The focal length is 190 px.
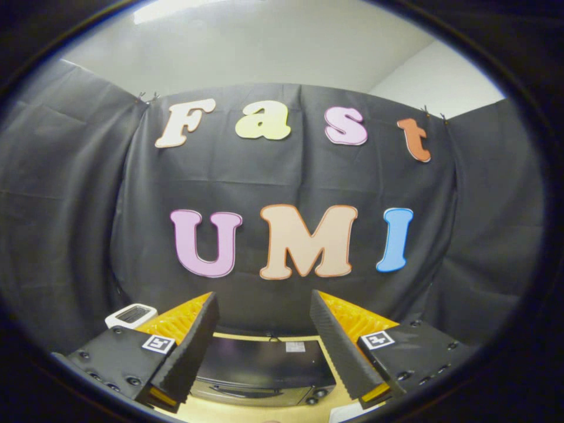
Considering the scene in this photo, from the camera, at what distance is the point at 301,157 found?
67.8 centimetres

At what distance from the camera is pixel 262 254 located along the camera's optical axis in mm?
671

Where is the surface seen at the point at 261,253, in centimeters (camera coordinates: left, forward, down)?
(7.3, 67.1, 17.2)

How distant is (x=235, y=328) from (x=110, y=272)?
66.3 centimetres

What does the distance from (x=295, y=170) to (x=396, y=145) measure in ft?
1.590

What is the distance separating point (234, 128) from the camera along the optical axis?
2.229 ft

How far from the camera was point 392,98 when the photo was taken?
31.08 inches

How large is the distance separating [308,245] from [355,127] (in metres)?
0.581

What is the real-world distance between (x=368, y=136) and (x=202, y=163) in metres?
0.684

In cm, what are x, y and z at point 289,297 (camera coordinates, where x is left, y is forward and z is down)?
(-3.6, 67.0, 37.6)

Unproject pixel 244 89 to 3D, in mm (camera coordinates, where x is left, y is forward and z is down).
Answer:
(153, 689, -634)

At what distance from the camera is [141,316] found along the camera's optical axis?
0.412 metres

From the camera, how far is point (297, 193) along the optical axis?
2.217 feet

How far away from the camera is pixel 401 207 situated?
68.8 cm

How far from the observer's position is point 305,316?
2.183 feet

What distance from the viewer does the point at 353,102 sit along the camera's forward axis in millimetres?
697

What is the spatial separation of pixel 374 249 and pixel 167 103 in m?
1.208

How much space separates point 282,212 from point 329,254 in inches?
9.78
